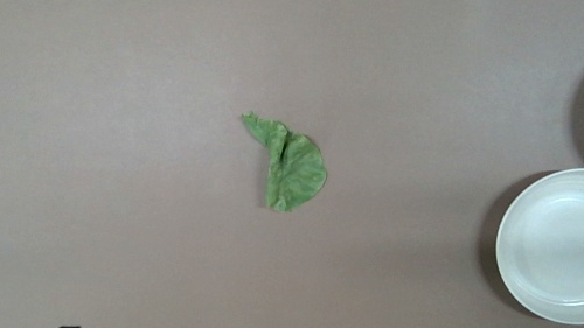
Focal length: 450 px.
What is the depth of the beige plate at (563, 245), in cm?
57.8
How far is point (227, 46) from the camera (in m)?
0.61
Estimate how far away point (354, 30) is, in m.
0.59
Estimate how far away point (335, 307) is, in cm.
62.4
